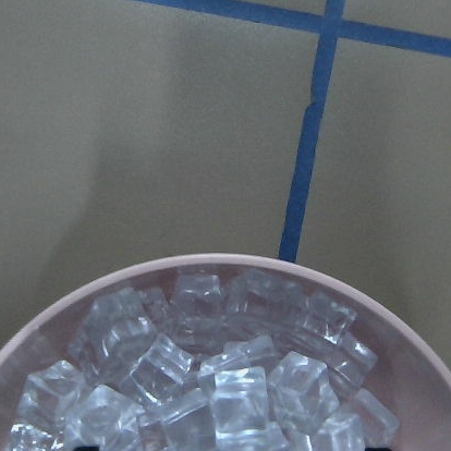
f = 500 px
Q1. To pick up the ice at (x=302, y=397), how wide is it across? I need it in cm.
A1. 2.8 cm

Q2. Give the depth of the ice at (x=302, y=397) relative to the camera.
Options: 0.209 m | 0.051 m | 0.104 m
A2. 0.209 m

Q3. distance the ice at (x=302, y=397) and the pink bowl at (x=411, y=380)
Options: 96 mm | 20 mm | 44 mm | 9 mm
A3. 44 mm

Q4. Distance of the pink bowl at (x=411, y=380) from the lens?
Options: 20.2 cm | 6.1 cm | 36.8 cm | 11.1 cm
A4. 20.2 cm

